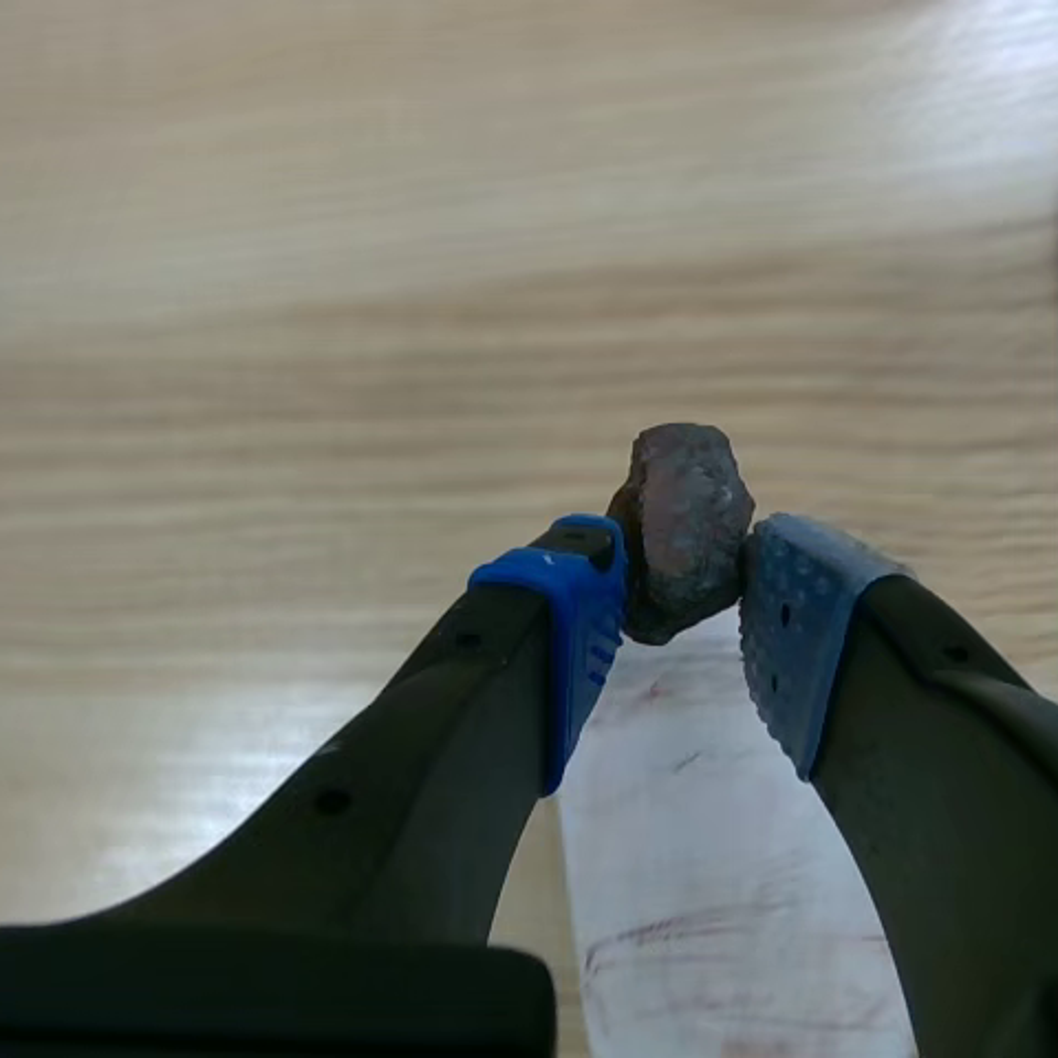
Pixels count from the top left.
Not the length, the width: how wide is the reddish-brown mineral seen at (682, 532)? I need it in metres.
0.02 metres.
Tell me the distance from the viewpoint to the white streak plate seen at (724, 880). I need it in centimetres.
17 centimetres.
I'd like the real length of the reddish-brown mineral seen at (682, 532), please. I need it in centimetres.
3 centimetres.
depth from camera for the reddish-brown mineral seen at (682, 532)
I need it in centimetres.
14 centimetres.
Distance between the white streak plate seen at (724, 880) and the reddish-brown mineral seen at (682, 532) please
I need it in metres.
0.07 metres.
